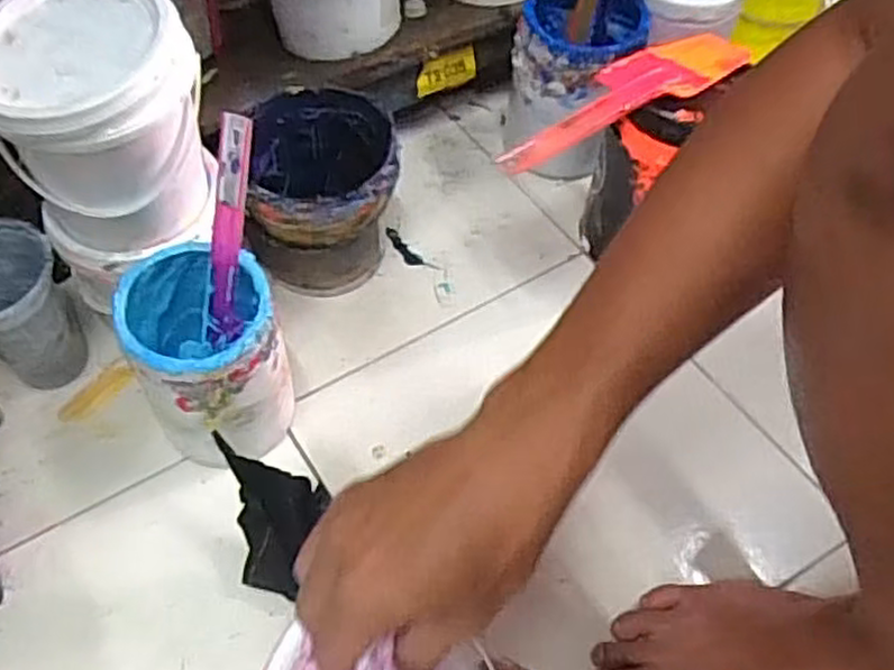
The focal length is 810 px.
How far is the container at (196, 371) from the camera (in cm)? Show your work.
Edge pixels: (169, 247), (223, 468)
Physical size ≈ 15.7 cm
Size in the image = √((223 - 169)² + (468 - 247)²) = 228 px
Depth = focal length × physical size / size in the image = 810 × 15.7 / 228 = 55.8 cm
